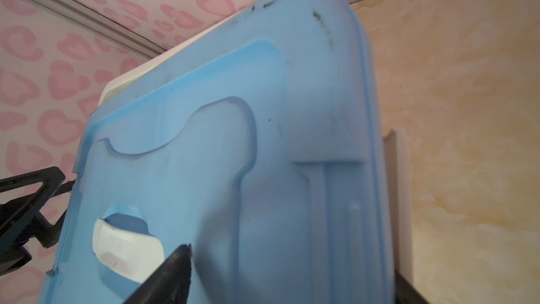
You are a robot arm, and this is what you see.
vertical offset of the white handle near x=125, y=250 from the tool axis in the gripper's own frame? Go 3.5 cm down.
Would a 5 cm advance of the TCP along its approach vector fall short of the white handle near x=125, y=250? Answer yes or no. no
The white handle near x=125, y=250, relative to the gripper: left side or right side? Left for the white handle near x=125, y=250.
